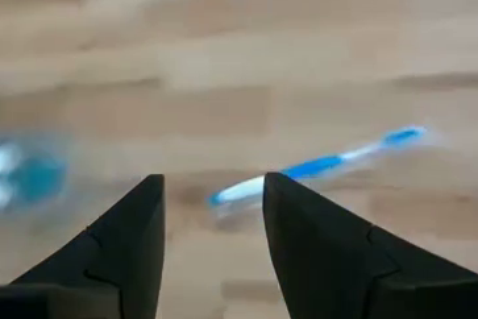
Operator: How far ahead of your fingertips is the toothbrush near (400, 139), counting only the way the gripper faces?
A) 112.5 cm B) 38.0 cm C) 22.1 cm D) 65.4 cm
Robot: C) 22.1 cm
Operator: Should the hand be moved left or right to match up with the toothbrush near (400, 139)?
A) left B) right
Robot: B) right
